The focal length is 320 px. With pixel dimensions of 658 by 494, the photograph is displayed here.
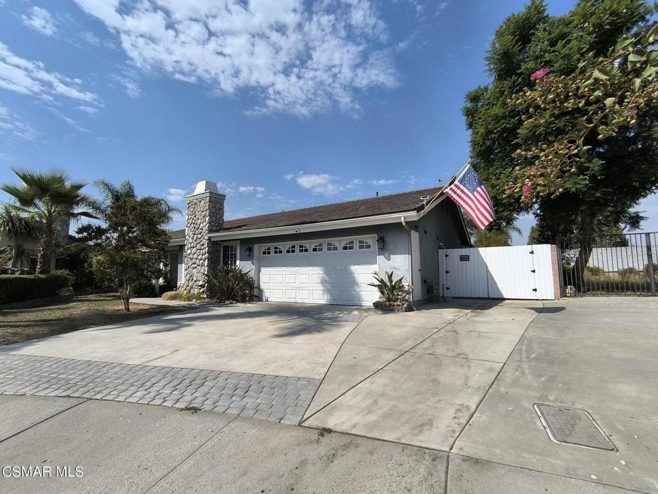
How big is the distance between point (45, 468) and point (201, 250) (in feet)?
42.2

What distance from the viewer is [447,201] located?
14.6 meters

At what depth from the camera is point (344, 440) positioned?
2.90 m

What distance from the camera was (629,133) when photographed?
12.2m

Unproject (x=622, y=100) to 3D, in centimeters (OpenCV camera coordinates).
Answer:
(260, -130, 283)

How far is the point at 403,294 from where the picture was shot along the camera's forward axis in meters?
9.43

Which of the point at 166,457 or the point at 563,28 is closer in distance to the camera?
the point at 166,457

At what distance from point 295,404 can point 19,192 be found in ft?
59.5

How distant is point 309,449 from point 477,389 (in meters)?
2.26

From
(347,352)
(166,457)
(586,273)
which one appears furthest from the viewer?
(586,273)

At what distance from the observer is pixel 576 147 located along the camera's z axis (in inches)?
89.2

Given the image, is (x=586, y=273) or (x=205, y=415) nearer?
(x=205, y=415)

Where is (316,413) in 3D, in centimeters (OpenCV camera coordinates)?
(-13, 178, 341)

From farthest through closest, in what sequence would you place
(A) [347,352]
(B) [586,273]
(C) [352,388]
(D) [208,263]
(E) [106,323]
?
1. (D) [208,263]
2. (B) [586,273]
3. (E) [106,323]
4. (A) [347,352]
5. (C) [352,388]

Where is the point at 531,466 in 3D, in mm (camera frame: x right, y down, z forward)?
(1561, 1691, 2465)

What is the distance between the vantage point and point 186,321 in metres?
8.57

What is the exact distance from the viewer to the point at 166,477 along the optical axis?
7.96ft

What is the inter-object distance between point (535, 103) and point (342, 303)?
9.37 meters

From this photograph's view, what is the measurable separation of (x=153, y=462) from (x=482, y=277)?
39.2 ft

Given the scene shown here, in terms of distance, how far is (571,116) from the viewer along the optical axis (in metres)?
10.6

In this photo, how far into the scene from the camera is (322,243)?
39.0 feet

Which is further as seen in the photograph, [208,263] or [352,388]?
[208,263]

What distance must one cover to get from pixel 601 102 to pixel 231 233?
1279 centimetres
